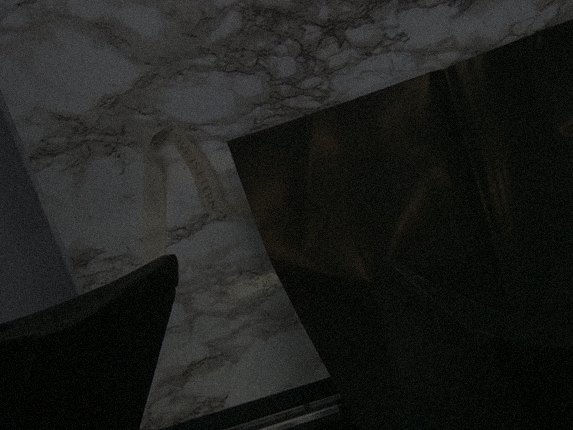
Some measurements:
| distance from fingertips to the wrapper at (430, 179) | 294 mm |
